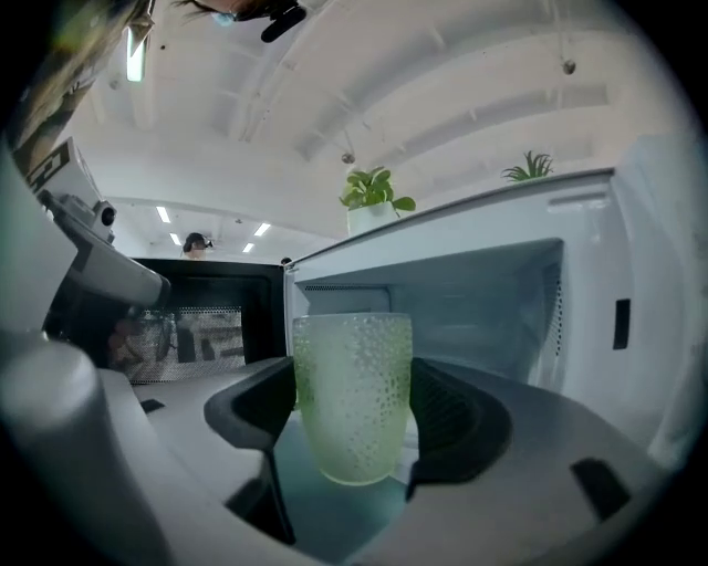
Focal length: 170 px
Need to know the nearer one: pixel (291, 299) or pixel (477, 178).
pixel (291, 299)
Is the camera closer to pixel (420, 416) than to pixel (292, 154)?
yes
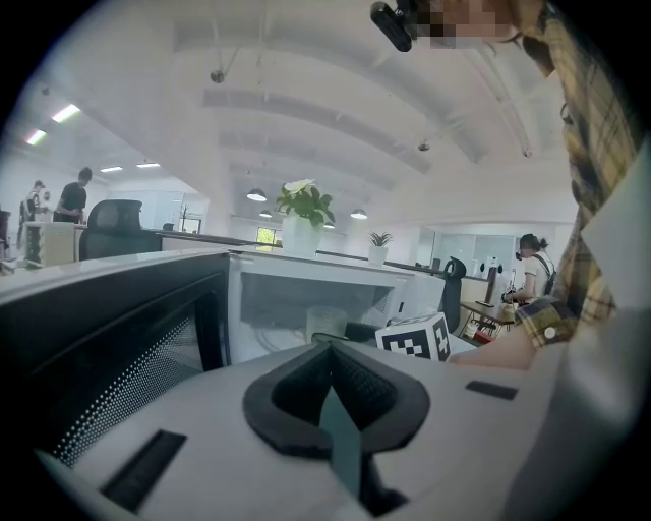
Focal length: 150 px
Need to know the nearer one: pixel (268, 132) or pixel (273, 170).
pixel (268, 132)
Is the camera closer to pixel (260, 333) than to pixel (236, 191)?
yes
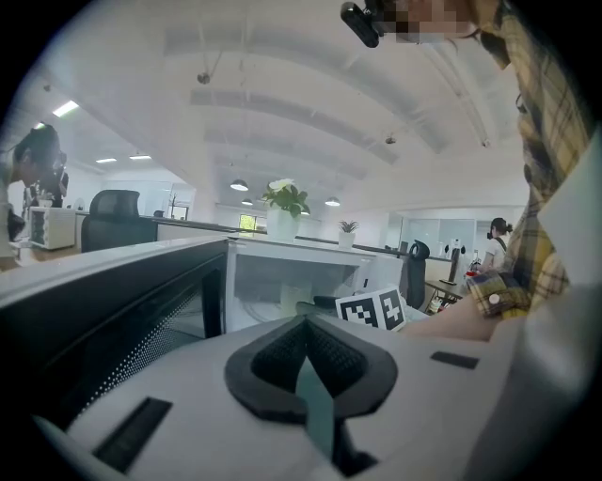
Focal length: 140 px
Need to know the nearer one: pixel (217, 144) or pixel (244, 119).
pixel (244, 119)
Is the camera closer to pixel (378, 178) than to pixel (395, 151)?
no
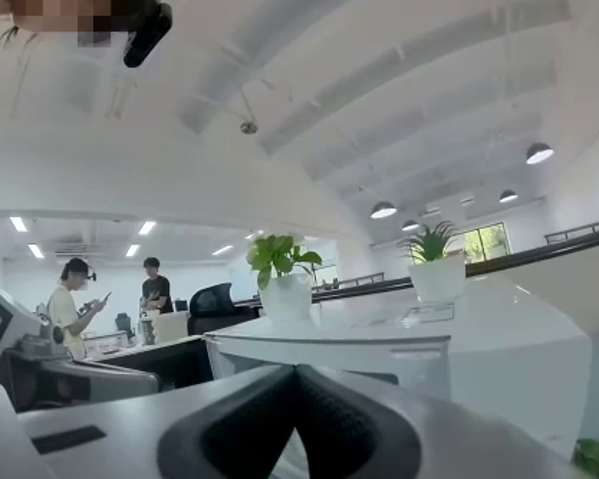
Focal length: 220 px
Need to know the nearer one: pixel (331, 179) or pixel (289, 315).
pixel (289, 315)
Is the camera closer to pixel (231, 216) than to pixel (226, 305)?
no
